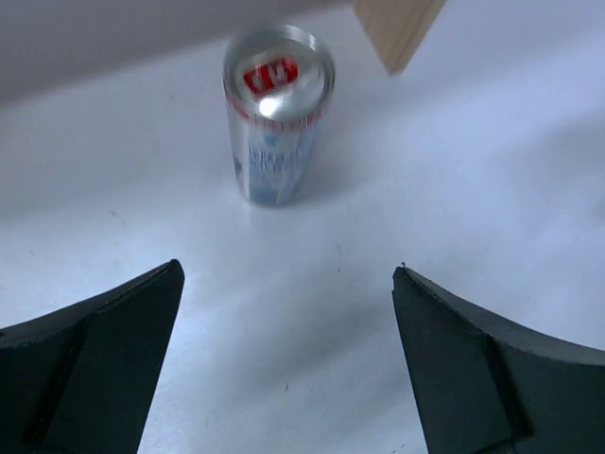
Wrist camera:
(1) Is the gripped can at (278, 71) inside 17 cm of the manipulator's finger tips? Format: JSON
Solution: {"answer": true}
